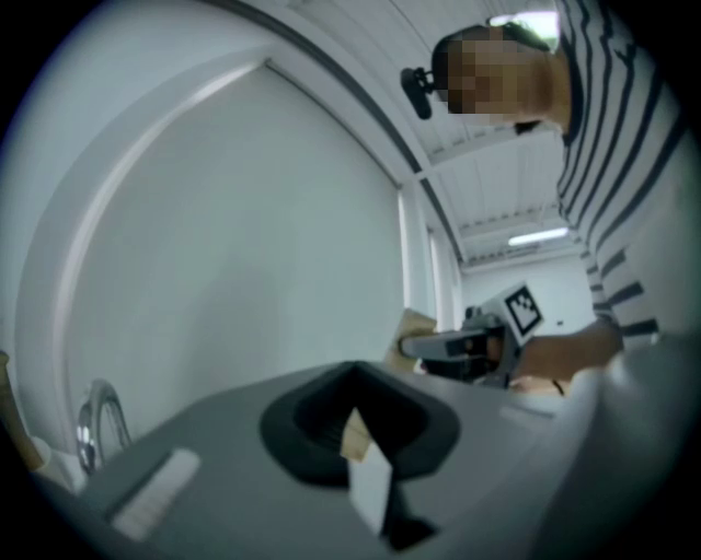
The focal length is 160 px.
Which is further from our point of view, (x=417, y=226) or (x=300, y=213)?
(x=417, y=226)

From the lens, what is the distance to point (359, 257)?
838 mm

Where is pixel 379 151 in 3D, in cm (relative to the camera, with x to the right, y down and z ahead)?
(23.8, -111.7, 121.5)

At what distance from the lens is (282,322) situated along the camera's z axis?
18.59 inches

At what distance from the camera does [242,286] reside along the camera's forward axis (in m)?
0.40

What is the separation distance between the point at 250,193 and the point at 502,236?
153.69 inches

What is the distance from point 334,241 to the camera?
0.71m

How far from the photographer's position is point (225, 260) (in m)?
0.37

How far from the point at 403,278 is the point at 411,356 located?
3.605 ft

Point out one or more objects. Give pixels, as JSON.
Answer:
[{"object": "small tan paper scrap", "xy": [356, 434]}]

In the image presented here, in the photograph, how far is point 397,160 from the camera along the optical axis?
1296 millimetres

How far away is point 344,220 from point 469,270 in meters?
3.68

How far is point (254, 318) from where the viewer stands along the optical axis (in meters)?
0.41

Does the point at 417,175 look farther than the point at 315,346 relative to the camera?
Yes

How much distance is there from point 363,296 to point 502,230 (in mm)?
2945

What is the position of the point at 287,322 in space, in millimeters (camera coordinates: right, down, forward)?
(-200, 132, 485)

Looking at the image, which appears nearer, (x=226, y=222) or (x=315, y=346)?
(x=226, y=222)

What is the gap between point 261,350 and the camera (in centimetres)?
40.5
